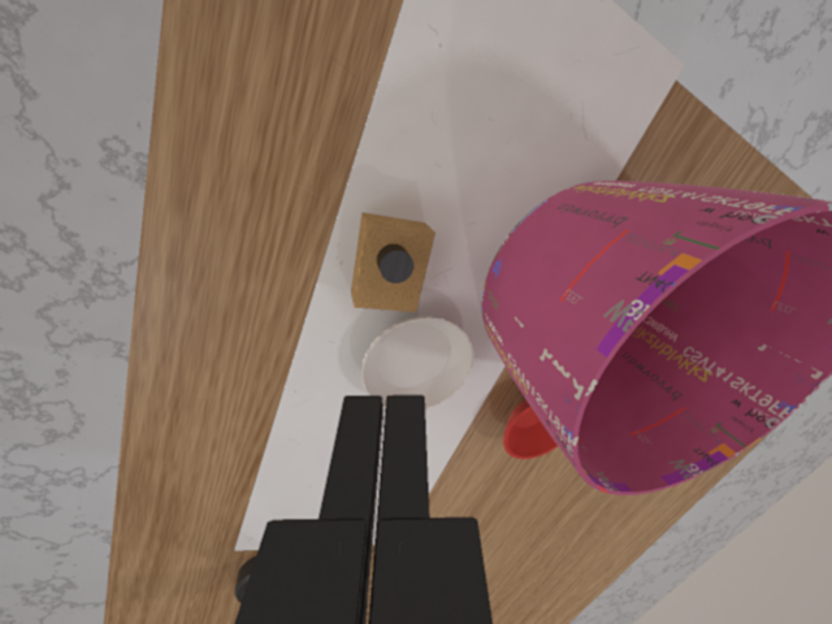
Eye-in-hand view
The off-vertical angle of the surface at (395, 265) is 90°.
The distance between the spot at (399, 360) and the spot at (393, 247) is 121mm.
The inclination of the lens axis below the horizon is 58°.
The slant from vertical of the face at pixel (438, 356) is 90°.
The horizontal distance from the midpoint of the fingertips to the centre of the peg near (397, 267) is 28mm.
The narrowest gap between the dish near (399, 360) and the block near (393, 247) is 10mm.
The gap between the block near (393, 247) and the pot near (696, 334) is 61mm.
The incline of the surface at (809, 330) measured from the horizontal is 89°.
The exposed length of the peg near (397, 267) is 15mm.
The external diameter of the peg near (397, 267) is 23mm.
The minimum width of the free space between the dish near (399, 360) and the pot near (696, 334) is 18mm.
